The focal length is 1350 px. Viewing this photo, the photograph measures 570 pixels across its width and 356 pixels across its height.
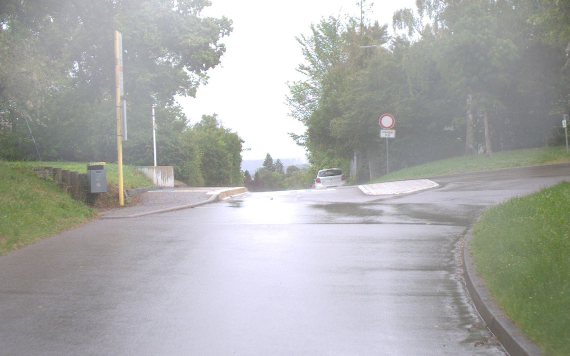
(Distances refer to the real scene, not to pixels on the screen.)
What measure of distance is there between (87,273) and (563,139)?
44.7 metres

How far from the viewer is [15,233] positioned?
17.2 m

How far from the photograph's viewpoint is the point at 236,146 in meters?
67.2

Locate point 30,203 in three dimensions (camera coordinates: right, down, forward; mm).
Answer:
(-3779, 378, 19947)

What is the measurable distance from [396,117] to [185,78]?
428 inches

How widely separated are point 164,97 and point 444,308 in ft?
120

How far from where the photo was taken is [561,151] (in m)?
45.8

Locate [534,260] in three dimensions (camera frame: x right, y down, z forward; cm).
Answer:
(236, 78, 1283)

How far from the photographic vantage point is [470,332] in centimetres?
1006

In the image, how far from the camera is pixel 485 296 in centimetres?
1229

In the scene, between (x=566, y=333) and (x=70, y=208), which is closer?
(x=566, y=333)

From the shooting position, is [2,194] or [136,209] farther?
[136,209]

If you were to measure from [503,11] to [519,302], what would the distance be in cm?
3838

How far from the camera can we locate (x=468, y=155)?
47.3 m

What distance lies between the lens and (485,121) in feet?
173

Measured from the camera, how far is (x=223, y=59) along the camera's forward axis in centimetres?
4588

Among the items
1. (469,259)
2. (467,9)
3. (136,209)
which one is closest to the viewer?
(469,259)

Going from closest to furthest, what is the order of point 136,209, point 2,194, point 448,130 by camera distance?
1. point 2,194
2. point 136,209
3. point 448,130

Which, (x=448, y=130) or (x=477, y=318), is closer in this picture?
(x=477, y=318)

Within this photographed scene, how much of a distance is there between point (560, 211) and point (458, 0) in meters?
35.2

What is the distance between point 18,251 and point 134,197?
12456mm

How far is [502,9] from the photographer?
5236 centimetres

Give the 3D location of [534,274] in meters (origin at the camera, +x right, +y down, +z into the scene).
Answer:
(2.18, 0.84, 11.82)
